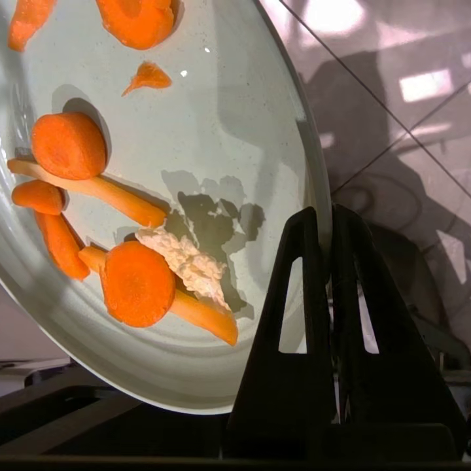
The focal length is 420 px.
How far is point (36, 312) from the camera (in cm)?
19.6
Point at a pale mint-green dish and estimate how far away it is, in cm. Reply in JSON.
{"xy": [211, 138], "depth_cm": 14.5}
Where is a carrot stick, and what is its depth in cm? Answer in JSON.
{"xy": [144, 213], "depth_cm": 16.9}
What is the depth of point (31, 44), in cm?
15.8
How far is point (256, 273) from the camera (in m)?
0.159
